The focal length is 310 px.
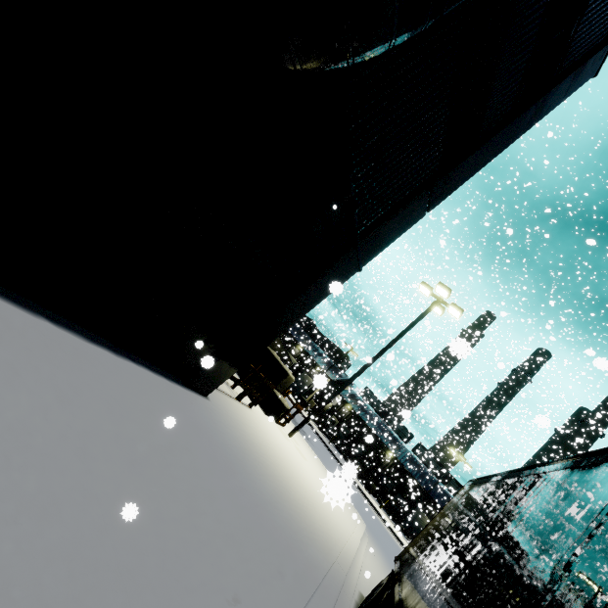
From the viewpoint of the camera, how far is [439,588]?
3.71 m

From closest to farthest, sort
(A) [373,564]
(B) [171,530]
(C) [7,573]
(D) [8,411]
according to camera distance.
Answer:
(C) [7,573] → (D) [8,411] → (B) [171,530] → (A) [373,564]

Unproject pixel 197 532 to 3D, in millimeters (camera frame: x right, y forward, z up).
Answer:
(-1158, 3404, -2478)

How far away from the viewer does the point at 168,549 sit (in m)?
2.86

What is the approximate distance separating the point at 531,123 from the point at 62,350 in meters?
12.3

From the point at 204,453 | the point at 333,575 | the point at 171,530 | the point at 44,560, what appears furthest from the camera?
the point at 333,575

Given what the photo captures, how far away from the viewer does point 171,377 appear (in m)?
6.23

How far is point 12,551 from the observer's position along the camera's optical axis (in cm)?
180

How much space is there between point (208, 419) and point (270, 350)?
28.9 ft

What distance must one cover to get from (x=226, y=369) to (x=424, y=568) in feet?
16.6

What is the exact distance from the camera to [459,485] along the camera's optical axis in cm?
4642

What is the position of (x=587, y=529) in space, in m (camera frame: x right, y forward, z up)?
(2.02, 2.22, -1.60)

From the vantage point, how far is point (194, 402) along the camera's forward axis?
6.31 m

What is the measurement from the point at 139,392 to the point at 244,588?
9.09 ft

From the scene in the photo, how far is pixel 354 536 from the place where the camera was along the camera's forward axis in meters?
10.7

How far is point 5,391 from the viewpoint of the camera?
2.56 meters

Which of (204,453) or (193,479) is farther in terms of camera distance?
(204,453)

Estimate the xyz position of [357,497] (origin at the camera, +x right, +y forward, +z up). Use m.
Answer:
(4.14, 23.97, -14.84)

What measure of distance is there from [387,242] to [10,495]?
783 centimetres

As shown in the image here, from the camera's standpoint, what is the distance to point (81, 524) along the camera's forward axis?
2.30 meters

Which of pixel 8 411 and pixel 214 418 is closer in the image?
pixel 8 411

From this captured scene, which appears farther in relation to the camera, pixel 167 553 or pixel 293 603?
pixel 293 603

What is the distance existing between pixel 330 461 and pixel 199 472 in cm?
2391
